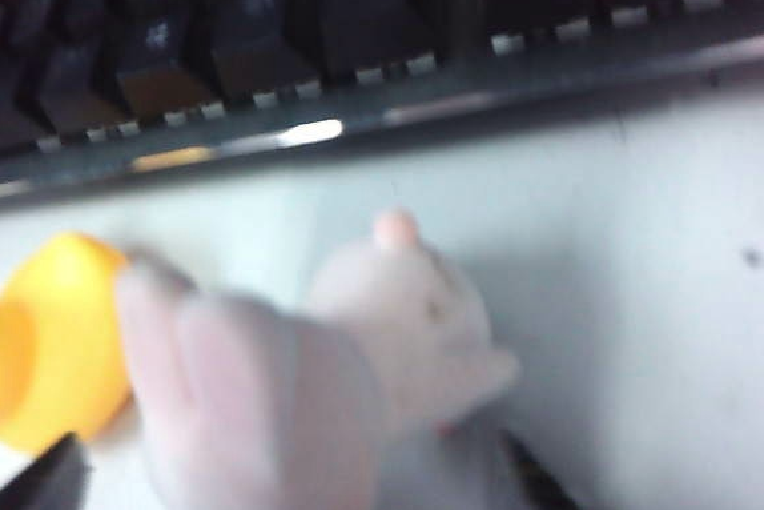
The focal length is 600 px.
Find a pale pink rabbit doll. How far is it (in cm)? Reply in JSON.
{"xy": [280, 418], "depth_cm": 6.4}
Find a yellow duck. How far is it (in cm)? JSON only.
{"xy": [25, 366], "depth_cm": 12.5}
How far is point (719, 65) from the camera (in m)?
0.094
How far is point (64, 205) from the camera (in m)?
0.184
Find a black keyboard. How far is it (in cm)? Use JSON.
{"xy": [105, 32], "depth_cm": 13.6}
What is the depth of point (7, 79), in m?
0.145
